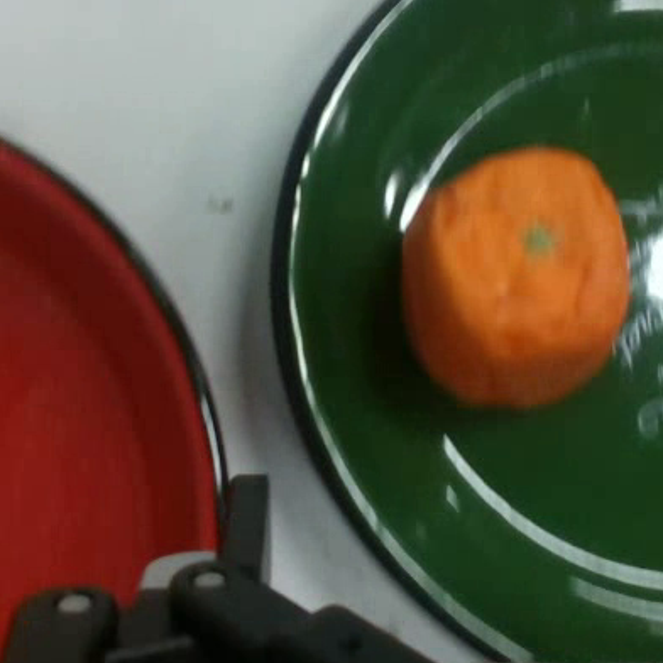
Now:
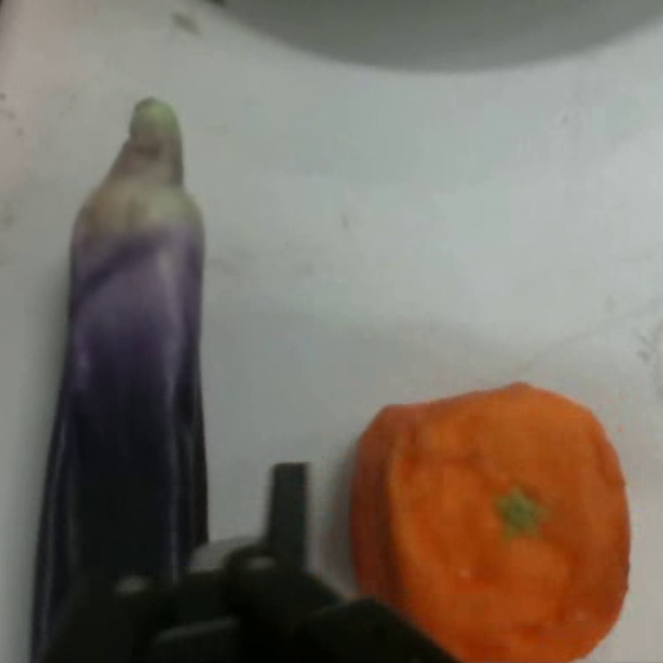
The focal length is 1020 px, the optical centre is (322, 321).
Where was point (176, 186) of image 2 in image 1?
out of view
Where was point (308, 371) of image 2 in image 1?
out of view
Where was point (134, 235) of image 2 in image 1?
out of view
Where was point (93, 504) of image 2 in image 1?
out of view
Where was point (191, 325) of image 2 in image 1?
out of view
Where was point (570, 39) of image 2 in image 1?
out of view
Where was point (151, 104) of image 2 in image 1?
out of view
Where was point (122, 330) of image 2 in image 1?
out of view
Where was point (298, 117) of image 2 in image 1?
out of view
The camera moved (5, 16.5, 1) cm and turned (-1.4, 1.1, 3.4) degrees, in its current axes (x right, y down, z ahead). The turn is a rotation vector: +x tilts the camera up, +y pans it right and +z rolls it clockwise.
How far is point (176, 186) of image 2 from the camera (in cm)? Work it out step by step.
In image 1: out of view, so can't triangulate
Depth by eye ~ 22.4 cm
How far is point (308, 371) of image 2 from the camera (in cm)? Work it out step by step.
In image 1: out of view, so can't triangulate
Depth by eye ~ 24.3 cm
